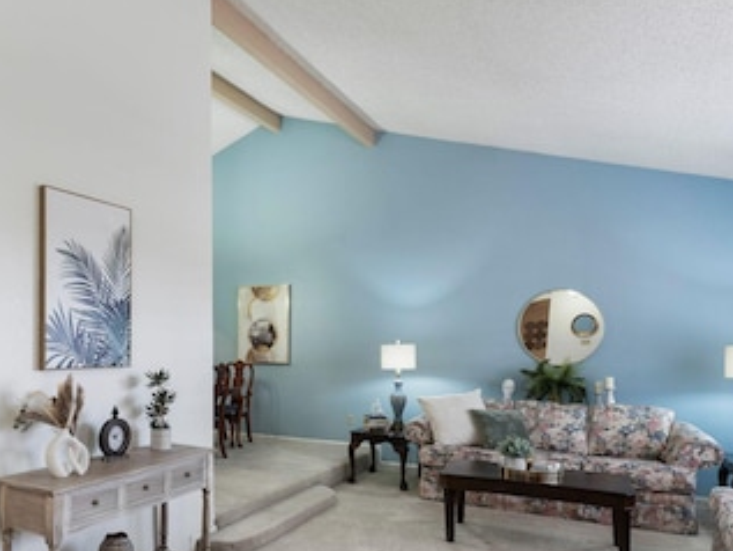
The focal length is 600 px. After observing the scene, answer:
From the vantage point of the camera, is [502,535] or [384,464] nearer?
[502,535]

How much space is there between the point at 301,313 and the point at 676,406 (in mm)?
3905

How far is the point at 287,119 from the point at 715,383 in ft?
17.3

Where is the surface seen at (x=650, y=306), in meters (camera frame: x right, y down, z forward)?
(2.52, 0.33, 6.17)

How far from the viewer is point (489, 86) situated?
487 centimetres

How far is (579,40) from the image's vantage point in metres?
3.79

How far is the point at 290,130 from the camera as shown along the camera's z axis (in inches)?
302

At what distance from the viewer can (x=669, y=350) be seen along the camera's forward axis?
609cm

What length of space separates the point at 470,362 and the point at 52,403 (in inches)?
192

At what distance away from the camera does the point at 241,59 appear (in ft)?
18.4

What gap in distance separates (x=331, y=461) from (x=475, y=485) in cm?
204

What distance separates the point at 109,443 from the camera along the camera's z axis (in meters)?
2.74

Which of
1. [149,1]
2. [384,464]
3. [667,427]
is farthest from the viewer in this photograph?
[384,464]

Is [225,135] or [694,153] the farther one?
[225,135]

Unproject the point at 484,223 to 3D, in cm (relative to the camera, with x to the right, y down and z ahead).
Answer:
(115, -51, 676)

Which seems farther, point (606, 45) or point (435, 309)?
point (435, 309)

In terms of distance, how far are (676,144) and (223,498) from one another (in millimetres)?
4423

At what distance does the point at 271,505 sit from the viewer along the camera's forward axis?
452 cm

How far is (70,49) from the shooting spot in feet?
9.72

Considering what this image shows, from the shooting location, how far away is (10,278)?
245 centimetres

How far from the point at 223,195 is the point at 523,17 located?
17.0 feet

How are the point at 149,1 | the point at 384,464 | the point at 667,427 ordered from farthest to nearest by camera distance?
the point at 384,464
the point at 667,427
the point at 149,1

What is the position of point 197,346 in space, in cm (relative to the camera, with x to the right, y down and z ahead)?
(-112, 47, 380)
